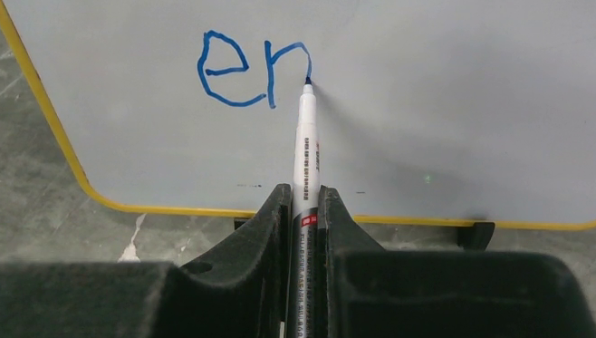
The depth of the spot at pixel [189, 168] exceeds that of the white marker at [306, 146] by 8.6 cm.
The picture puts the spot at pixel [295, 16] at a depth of 16.9 cm.
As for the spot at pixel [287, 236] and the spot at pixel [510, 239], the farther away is the spot at pixel [510, 239].
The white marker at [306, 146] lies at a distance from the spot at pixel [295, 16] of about 6.1 cm.
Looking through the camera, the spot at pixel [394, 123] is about 20.6 cm away.
